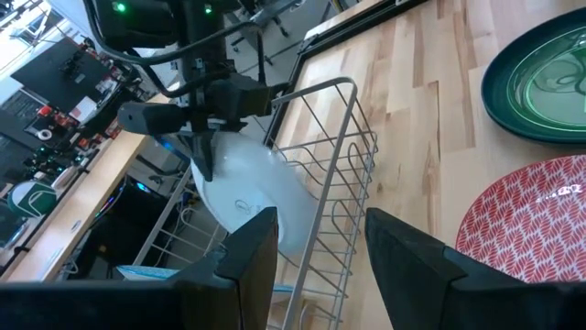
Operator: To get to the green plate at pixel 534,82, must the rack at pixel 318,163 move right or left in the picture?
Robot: Right
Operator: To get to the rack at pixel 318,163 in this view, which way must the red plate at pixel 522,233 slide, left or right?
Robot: Left
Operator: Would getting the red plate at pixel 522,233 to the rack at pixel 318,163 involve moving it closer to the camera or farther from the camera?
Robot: Farther
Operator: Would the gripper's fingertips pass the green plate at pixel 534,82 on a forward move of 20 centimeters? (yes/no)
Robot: No
